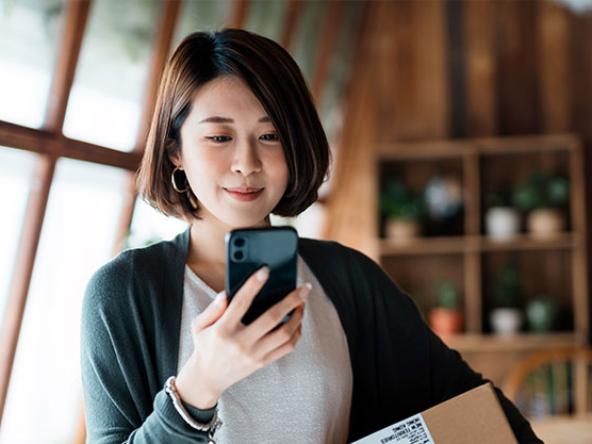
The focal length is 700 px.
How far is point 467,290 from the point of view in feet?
14.3

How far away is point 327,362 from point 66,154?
1.93m

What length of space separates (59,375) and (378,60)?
10.0ft

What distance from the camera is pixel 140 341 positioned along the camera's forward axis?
33.7 inches

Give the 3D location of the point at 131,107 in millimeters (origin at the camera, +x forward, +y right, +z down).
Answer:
(2953, -691, -483)

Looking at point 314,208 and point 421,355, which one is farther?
point 314,208

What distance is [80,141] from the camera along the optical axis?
2651 mm

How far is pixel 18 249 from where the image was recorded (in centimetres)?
259

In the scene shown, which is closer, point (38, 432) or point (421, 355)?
point (421, 355)

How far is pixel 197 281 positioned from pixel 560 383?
3630mm

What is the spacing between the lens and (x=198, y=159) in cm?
87

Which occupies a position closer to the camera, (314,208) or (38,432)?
(38,432)

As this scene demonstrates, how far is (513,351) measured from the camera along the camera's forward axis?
4350 mm

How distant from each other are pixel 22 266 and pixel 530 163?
10.5ft

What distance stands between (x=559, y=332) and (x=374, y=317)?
3.64m

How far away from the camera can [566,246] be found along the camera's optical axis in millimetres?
4287

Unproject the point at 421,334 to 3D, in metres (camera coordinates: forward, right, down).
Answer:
(1.06, 0.19, 0.17)

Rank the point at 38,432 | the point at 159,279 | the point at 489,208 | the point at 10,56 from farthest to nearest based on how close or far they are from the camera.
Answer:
the point at 489,208, the point at 38,432, the point at 10,56, the point at 159,279

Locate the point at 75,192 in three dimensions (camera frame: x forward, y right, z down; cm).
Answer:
(281, -88, -12)

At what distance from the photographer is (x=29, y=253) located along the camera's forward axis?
2.58 meters

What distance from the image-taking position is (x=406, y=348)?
1048 millimetres

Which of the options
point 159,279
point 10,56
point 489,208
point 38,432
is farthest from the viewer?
point 489,208

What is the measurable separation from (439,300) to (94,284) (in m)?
3.92
